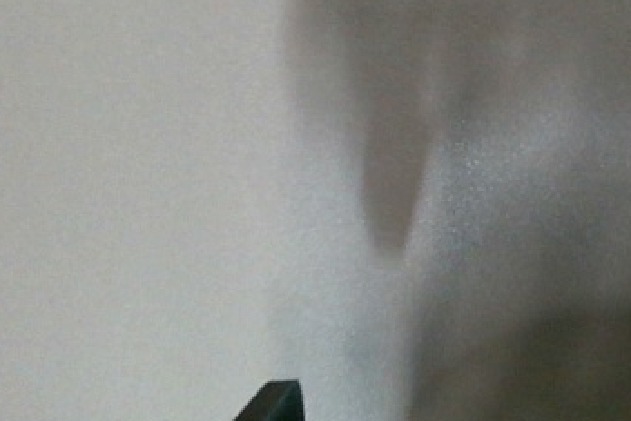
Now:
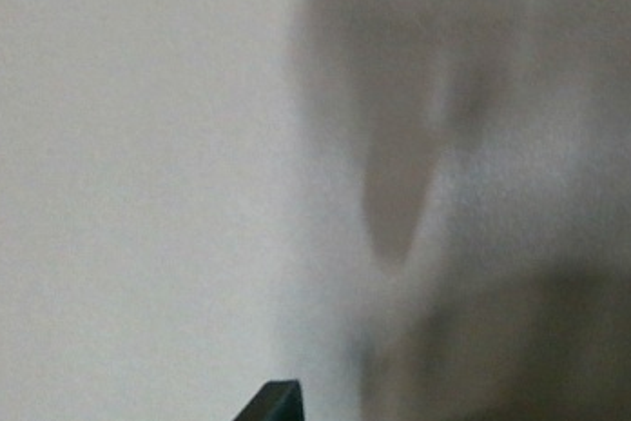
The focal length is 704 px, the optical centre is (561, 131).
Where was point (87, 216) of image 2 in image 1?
[126, 283]
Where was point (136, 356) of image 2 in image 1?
[172, 410]
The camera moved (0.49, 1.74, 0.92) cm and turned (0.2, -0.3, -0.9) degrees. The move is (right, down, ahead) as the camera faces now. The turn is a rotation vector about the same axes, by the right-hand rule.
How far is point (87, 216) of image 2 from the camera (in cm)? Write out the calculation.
In image 1: (126, 283)
Lens distortion: small
Corrected for the turn = (126, 283) rotated by (-0.2, 0.3, 0.9) degrees = (128, 278)
Disparity in y = 278 − 216 = 62 px
Pixels from centre = 278 − 131 = 147 px
Depth = (focal length × move down − pixels from centre × move ahead) / disparity = (704 × 1.74 − 147 × 0.92) / 62 = (1224.96 − 135.24) / 62 = 1089.72 / 62 = 17.6 cm
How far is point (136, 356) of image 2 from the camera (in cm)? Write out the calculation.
In image 1: (172, 410)
Lens distortion: small
Corrected for the turn = (172, 410) rotated by (-0.2, 0.3, 0.9) degrees = (172, 406)
Disparity in y = 406 − 356 = 50 px
Pixels from centre = 406 − 131 = 275 px
Depth = (focal length × move down − pixels from centre × move ahead) / disparity = (704 × 1.74 − 275 × 0.92) / 50 = (1224.96 − 253) / 50 = 971.96 / 50 = 19.4 cm
